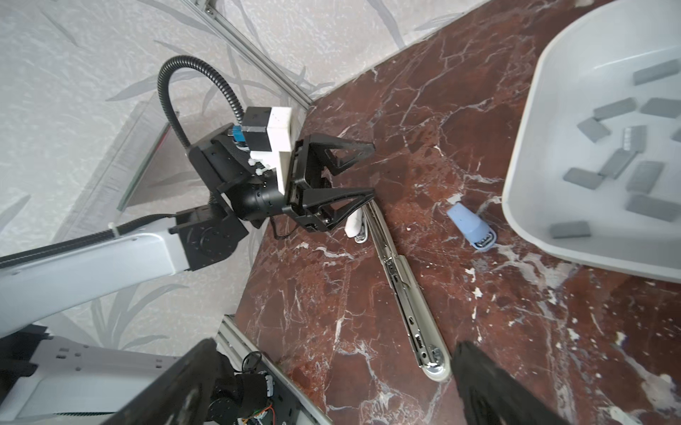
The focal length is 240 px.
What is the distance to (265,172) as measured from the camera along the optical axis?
30.8 cm

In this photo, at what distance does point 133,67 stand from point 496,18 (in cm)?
78.7

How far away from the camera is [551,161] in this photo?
0.274 meters

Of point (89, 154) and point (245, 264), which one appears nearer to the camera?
point (89, 154)

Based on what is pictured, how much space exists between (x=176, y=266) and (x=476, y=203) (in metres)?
0.391

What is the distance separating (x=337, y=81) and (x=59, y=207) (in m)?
0.749

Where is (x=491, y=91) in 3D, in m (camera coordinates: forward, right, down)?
(0.366, 0.244, -0.176)

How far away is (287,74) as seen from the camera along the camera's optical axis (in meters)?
0.808

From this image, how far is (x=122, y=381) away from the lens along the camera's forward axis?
0.297 metres

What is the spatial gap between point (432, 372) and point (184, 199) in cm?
67.8

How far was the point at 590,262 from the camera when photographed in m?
0.186

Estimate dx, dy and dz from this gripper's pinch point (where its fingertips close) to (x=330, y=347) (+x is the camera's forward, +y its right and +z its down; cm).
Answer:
(31.3, -0.1, 16.1)

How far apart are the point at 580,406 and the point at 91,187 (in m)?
0.848

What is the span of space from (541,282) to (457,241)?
9.4 cm

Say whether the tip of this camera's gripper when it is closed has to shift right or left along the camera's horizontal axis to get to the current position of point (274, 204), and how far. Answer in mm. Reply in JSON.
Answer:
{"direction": "left", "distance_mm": 74}

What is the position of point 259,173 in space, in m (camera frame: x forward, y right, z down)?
(0.307, -0.092, -0.048)

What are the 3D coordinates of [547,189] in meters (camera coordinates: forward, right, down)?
(0.267, 0.241, -0.026)

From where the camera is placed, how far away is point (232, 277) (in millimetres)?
740

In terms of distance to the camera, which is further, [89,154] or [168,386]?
[89,154]

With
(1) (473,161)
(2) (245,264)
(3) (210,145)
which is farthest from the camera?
(2) (245,264)

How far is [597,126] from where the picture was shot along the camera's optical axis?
10.02 inches

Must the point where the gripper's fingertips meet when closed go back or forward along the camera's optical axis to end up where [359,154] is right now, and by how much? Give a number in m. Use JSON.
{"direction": "forward", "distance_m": 0.210}

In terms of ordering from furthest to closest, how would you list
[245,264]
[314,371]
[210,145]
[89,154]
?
[245,264]
[89,154]
[314,371]
[210,145]

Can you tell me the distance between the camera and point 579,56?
26.8 centimetres

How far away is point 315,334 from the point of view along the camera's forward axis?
441mm

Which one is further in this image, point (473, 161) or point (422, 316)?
point (473, 161)

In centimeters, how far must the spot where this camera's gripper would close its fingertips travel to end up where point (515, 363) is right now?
25.1
